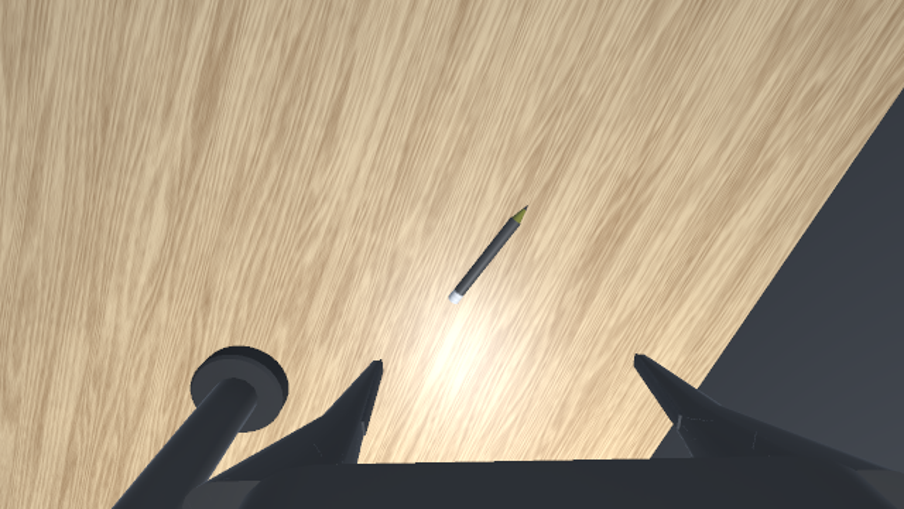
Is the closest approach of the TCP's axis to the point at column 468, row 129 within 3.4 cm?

No.

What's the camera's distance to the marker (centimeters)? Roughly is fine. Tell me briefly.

It's about 38 cm away.

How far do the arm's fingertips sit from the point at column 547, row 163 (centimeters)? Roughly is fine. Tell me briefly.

It measures 25 cm.

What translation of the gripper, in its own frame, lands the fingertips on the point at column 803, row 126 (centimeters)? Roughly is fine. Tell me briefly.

28 cm right, 7 cm up and 25 cm forward, relative to the hand.

